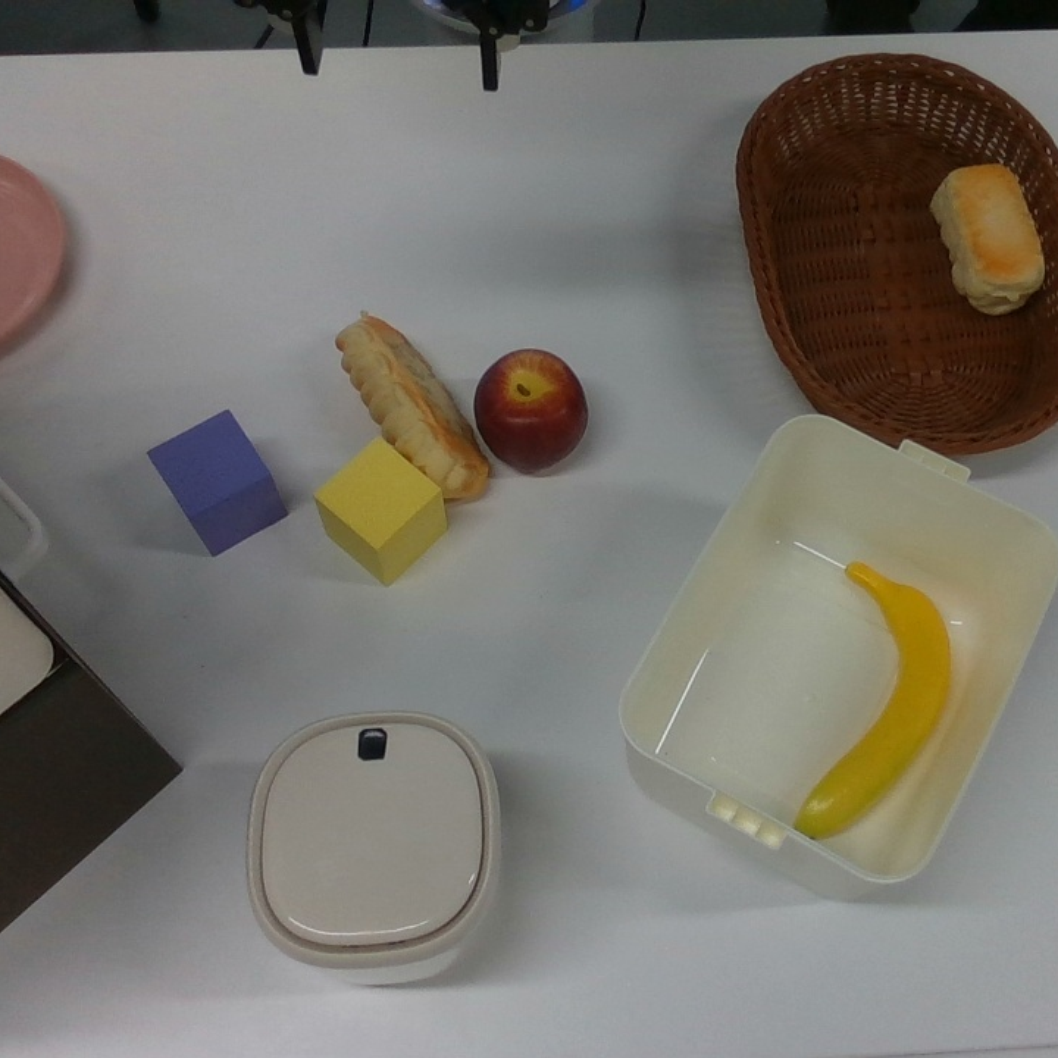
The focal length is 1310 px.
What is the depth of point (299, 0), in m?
0.629
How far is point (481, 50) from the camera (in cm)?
64.9
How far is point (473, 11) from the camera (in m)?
0.625
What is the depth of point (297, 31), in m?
0.649
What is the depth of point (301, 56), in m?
0.663
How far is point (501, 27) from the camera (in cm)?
63.4
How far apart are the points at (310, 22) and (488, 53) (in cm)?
9.0
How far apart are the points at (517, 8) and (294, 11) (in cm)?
11.0
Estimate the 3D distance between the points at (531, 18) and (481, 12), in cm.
2.4
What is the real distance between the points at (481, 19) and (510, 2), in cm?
1.7
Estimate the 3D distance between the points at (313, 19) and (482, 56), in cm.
8.9
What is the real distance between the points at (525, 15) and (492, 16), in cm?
1.6
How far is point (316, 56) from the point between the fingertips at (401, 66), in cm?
4.3
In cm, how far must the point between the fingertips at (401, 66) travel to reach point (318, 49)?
4.3
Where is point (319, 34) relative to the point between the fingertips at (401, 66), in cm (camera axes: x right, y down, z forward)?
-4.1, -1.4, -0.7
